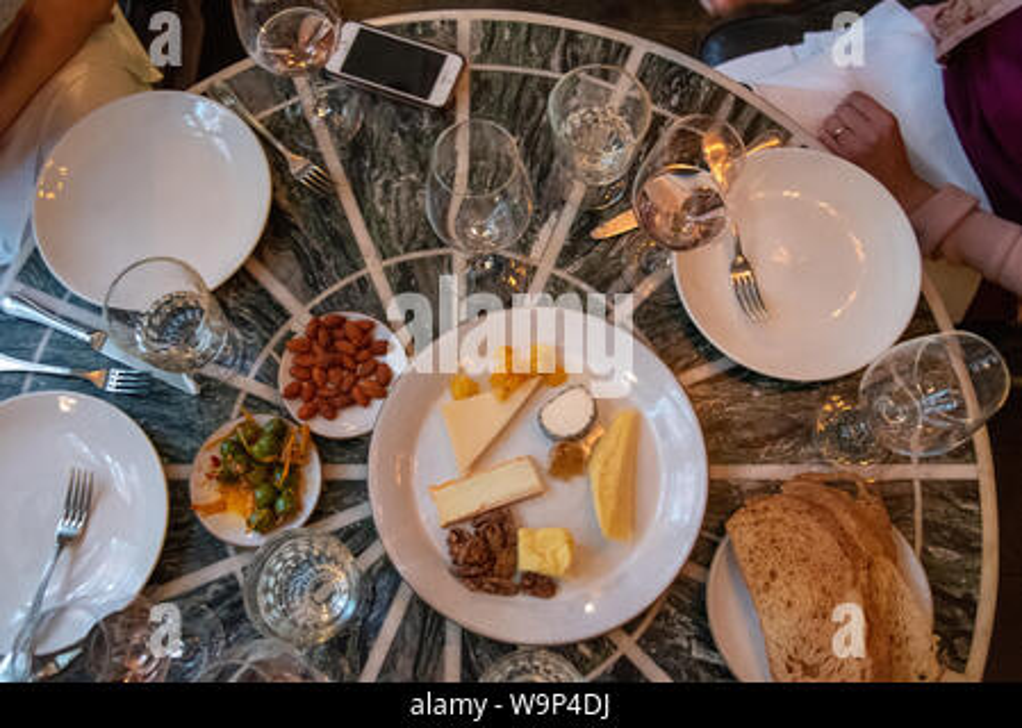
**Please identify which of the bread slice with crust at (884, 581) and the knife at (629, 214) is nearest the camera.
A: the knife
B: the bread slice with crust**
B

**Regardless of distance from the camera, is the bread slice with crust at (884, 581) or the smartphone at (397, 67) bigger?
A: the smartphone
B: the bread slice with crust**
B

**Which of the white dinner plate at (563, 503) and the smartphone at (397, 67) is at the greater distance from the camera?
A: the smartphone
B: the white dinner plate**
A

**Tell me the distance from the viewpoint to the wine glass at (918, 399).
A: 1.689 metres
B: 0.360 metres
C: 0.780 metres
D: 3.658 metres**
C

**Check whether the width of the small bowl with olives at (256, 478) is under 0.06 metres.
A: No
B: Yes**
A

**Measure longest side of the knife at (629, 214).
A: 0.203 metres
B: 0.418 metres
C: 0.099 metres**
A

